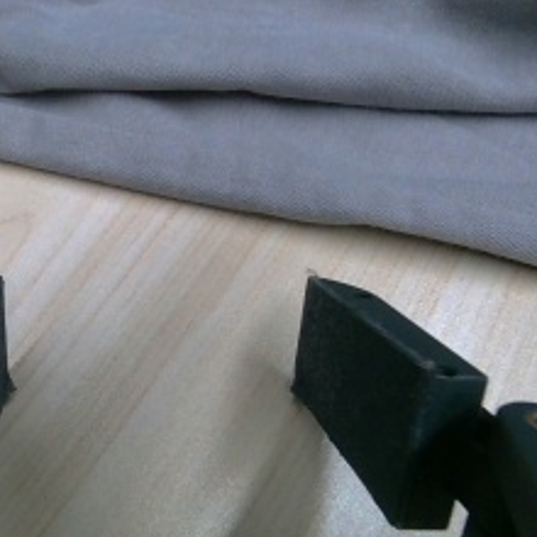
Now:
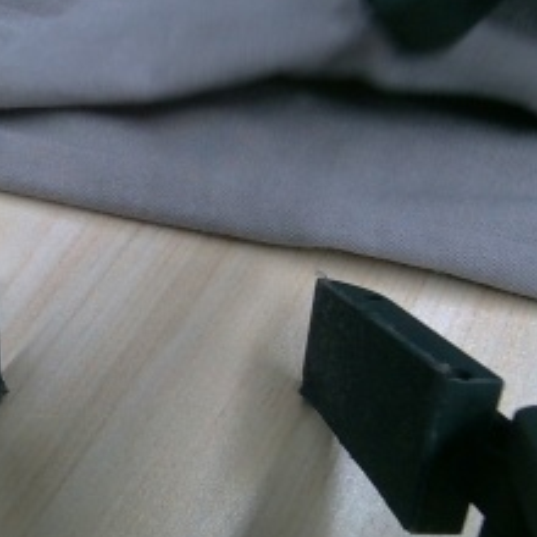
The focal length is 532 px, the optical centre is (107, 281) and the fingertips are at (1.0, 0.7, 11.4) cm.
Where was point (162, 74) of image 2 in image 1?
[211, 59]
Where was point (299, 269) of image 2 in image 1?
[333, 249]
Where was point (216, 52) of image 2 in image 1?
[262, 44]
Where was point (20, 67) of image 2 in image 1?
[74, 46]
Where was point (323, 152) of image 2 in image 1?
[355, 137]
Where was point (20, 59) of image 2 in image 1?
[72, 39]
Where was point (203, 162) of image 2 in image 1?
[238, 144]
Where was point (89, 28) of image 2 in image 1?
[128, 14]
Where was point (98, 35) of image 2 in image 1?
[138, 21]
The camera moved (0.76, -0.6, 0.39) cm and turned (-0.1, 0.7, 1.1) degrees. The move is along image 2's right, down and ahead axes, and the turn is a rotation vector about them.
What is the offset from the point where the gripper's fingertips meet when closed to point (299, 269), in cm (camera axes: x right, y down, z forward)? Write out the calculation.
Same point in image 1: (333, 249)
Lens distortion: small
Without the rotation = (333, 249) rotated by (0.1, -0.7, -1.1) degrees = (325, 244)
Parallax in x = 325 - 299 = 26 px
Pixels from centre = 325 - 107 = 218 px
Depth = (focal length · move right - pixels from centre · move ahead) / parallax = (532 · 0.76 - 218 · 0.39) / 26 = (404.32 - 85.02) / 26 = 319.3 / 26 = 12.3 cm
Right of the camera = (x - centre x) · depth / focal length = (299 - 107) · 12.3 / 532 = 4.4 cm
Down from the camera = (y - centre y) · depth / focal length = (269 - 281) · 12.3 / 532 = -0.3 cm
Offset = (right, down, depth) - fingertips = (4.4, -0.3, 12.3) - (1.0, 0.7, 11.4) = (3.4, -1.0, 0.9) cm
Would closing now pinch that exact spot? maybe
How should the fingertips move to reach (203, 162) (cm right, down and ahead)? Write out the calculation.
Same point in image 1: (238, 144)
Lens distortion: small
Without the rotation = (238, 144) rotated by (0.1, -0.7, -1.1) degrees = (229, 141)
Parallax in x = 229 - 203 = 26 px
Pixels from centre = 229 - 107 = 122 px
Depth = (focal length · move right - pixels from centre · move ahead) / parallax = (532 · 0.76 - 122 · 0.39) / 26 = (404.32 - 47.58) / 26 = 356.74 / 26 = 13.7 cm
Right of the camera = (x - centre x) · depth / focal length = (203 - 107) · 13.7 / 532 = 2.5 cm
Down from the camera = (y - centre y) · depth / focal length = (162 - 281) · 13.7 / 532 = -3.1 cm
Offset = (right, down, depth) - fingertips = (2.5, -3.1, 13.7) - (1.0, 0.7, 11.4) = (1.5, -3.8, 2.3) cm
Would closing now pinch that exact spot? no
